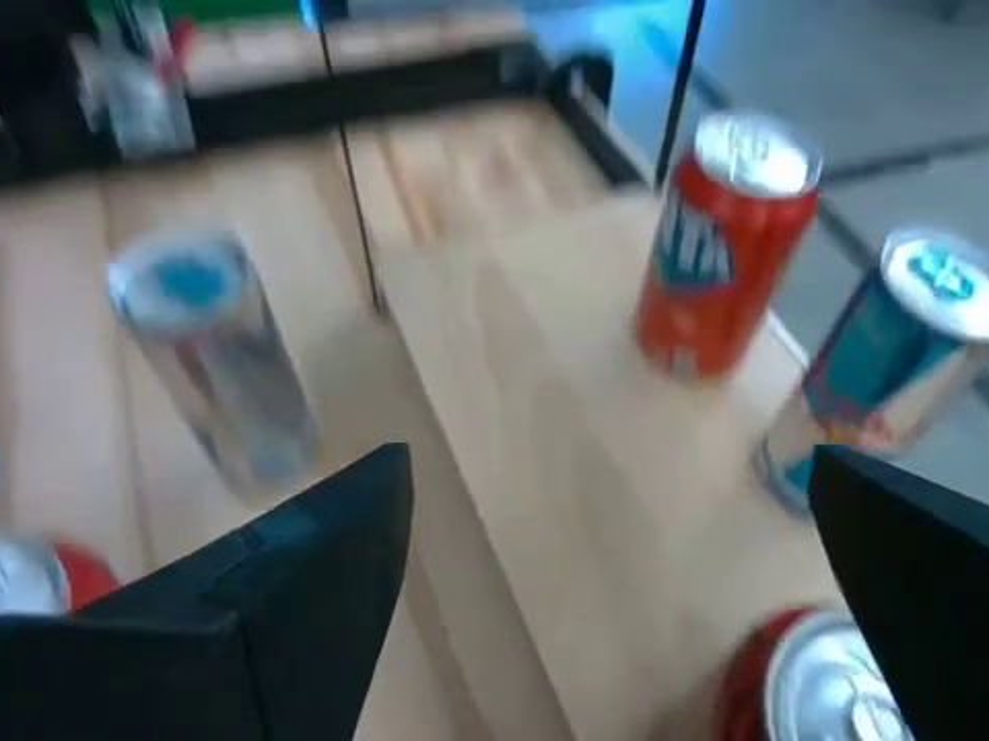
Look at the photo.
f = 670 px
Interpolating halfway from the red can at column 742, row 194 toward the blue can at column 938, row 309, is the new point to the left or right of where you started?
right
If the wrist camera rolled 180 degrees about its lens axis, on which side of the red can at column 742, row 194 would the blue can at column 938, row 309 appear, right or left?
left
